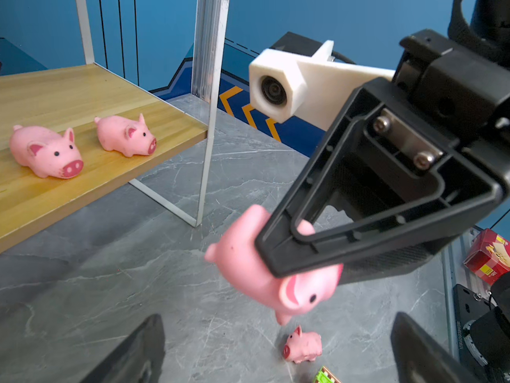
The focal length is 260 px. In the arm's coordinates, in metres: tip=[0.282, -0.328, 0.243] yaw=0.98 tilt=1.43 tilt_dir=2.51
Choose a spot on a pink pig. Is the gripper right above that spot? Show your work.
Pink pig: at (266, 277)
Going straight down, the gripper lands at: (280, 327)
Offset right in the picture ≈ -0.009 m
Offset up in the picture ≈ 0.007 m
Picture right, in the arm's axes = (cos(yaw), sin(yaw)) = (cos(0.98), sin(0.98)) = (0.557, 0.830)
Picture up, in the arm's axes = (-sin(yaw), cos(yaw)) = (-0.830, 0.557)
Move = offset right × picture right + offset up × picture up = -0.009 × (0.557, 0.830) + 0.007 × (-0.830, 0.557) = (-0.011, -0.004) m
New position = tip + move = (0.282, -0.328) + (-0.011, -0.004) = (0.271, -0.332) m
Distance to move = √((-0.011)² + (-0.004)²) = 0.012 m
Lined up (within 0.02 m)? 0.012 < 0.02, so yes
